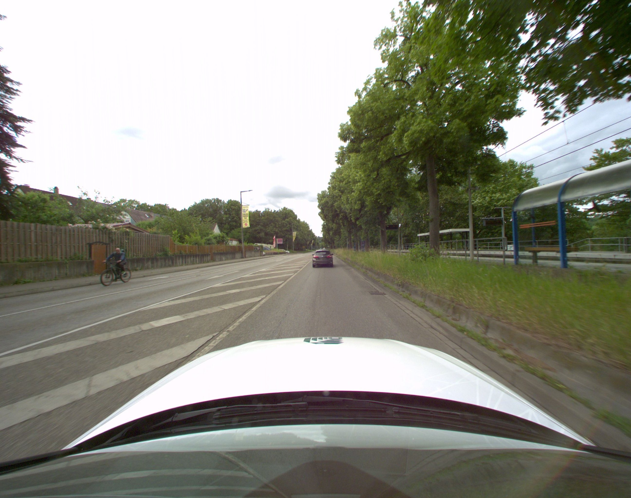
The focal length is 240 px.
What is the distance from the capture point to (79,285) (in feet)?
34.2

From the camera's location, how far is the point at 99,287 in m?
10.6

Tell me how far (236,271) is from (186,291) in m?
7.70

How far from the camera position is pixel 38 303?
23.7 feet

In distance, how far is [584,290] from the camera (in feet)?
11.7

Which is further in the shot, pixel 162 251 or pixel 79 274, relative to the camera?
pixel 162 251

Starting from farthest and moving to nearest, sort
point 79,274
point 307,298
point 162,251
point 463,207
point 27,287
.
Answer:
point 463,207, point 162,251, point 79,274, point 27,287, point 307,298

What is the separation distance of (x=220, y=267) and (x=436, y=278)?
19.1m

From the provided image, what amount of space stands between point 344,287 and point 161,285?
825 cm

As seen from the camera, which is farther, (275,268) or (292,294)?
(275,268)

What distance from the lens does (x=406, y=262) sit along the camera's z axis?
332 inches

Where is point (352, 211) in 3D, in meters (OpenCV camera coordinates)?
(3.13, -3.43, 22.78)

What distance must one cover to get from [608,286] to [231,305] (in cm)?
725

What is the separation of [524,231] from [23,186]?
46.0 m

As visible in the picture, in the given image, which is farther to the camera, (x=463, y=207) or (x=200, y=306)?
(x=463, y=207)

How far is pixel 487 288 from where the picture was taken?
14.3 feet

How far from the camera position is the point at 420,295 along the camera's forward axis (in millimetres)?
6352

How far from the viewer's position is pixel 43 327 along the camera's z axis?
479 cm

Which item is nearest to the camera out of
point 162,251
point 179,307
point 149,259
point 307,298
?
point 179,307

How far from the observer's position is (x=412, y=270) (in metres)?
6.97

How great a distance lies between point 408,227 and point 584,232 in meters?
27.2

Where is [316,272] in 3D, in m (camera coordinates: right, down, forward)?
(-0.22, 1.63, 15.65)

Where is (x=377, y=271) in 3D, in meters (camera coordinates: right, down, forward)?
(2.87, 1.19, 11.66)
